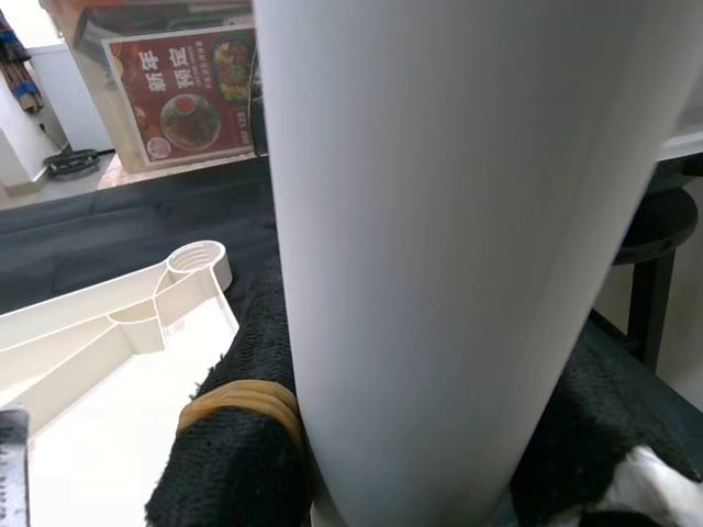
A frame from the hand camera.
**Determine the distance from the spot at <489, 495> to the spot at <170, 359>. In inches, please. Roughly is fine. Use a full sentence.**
As the crow flies, the spot at <489, 495> to the spot at <170, 359> is 13in.

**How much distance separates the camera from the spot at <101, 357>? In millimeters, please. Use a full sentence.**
From the viewpoint of this photo, the spot at <101, 357> is 345mm away.

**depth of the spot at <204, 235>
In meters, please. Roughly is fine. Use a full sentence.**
Relative to the camera, the spot at <204, 235> sits at a depth of 0.50m.

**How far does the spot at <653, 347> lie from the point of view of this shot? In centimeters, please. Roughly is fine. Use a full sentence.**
Looking through the camera, the spot at <653, 347> is about 61cm away.

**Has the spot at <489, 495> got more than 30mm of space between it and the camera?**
Yes.

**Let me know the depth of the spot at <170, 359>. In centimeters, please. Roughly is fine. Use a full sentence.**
The z-distance from the camera to the spot at <170, 359> is 35cm.

